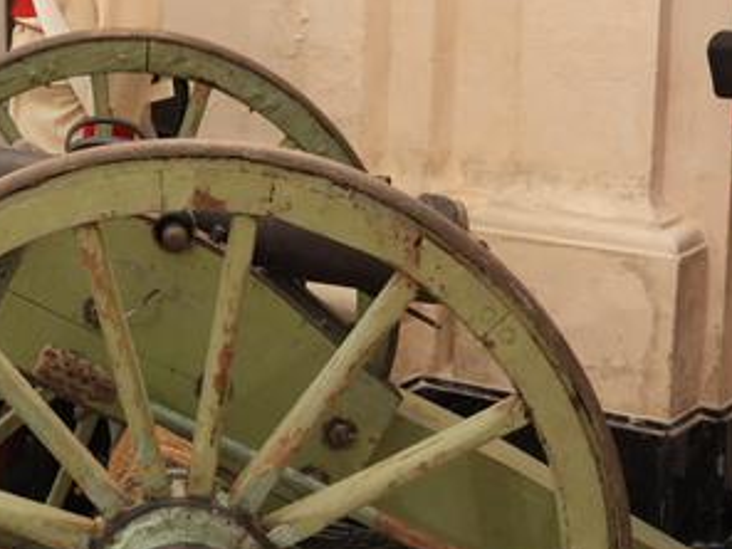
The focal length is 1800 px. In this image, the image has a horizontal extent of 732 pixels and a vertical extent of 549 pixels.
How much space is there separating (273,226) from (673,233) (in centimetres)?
168

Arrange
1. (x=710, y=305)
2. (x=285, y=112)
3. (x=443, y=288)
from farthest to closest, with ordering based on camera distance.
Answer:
(x=710, y=305)
(x=285, y=112)
(x=443, y=288)

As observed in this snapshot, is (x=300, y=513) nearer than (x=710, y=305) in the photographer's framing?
Yes

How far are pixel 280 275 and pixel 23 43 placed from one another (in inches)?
48.1

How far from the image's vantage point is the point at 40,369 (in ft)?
9.36

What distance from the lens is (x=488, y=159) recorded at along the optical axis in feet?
14.8

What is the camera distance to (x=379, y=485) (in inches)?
101

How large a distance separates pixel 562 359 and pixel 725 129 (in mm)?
1964

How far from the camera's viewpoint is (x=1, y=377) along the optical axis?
250 centimetres

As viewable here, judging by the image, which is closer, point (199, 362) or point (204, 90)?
point (199, 362)

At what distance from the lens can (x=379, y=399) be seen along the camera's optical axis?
2903 mm

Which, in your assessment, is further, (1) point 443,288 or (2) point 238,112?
(2) point 238,112

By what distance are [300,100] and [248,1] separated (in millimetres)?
941

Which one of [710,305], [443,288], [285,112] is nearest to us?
[443,288]

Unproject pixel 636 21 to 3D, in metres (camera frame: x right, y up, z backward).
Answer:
(0.62, 0.58, -4.23)

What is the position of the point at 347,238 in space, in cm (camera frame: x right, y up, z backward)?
(-3, 5, -242)

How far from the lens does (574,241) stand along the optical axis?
171 inches

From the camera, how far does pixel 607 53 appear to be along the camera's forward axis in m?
4.29

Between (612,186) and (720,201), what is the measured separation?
0.81 feet

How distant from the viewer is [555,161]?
14.5 feet

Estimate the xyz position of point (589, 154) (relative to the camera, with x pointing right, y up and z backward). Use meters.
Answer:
(0.52, 0.29, -4.37)

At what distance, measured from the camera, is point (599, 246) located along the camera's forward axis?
14.1 feet

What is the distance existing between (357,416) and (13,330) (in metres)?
0.56
